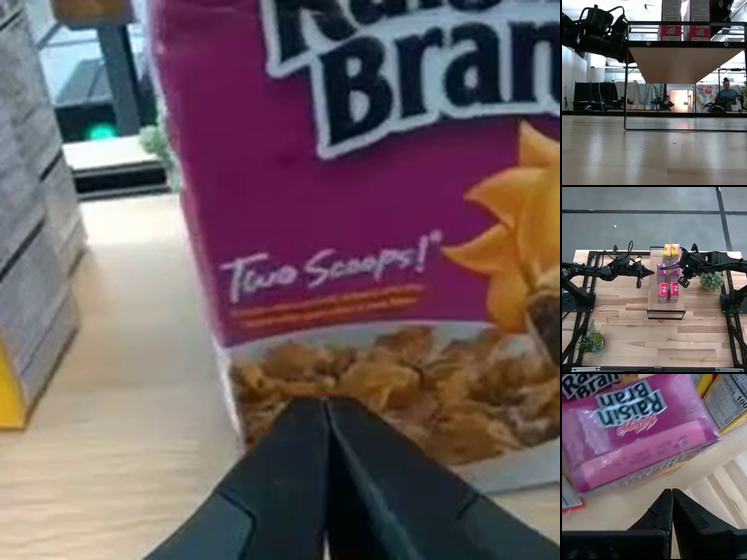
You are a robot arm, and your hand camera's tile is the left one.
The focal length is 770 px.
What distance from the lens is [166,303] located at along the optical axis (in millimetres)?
215

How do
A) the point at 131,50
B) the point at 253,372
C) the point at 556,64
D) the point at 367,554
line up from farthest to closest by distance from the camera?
the point at 131,50 > the point at 253,372 > the point at 556,64 > the point at 367,554

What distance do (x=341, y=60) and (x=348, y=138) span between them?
0.42 inches

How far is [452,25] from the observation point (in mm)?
98

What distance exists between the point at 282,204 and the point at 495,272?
0.112ft

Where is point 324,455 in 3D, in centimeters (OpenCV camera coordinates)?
(0.5, 1.9, 8.5)

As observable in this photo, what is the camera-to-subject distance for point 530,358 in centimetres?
12.5

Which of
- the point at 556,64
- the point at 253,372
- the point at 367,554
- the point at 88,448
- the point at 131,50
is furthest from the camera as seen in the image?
the point at 131,50

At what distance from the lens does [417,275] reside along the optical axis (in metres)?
0.116

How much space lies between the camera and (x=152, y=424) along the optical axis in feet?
0.563

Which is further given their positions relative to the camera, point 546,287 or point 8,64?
point 8,64

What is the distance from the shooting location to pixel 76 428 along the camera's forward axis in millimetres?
173

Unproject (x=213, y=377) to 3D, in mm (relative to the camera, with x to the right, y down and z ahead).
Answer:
(-16, 23, 184)

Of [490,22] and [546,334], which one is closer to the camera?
[490,22]

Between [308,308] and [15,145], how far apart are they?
0.093m

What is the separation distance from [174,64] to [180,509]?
0.088 meters

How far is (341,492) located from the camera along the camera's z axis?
0.086 metres

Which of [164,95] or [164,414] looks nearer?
[164,95]

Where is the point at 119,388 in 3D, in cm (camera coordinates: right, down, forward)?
(-3.9, 2.6, 18.4)

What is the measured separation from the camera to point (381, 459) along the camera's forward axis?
8.2 centimetres

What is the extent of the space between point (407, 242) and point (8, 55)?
0.381 feet

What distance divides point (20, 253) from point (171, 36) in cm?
9.2

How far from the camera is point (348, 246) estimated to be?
113mm
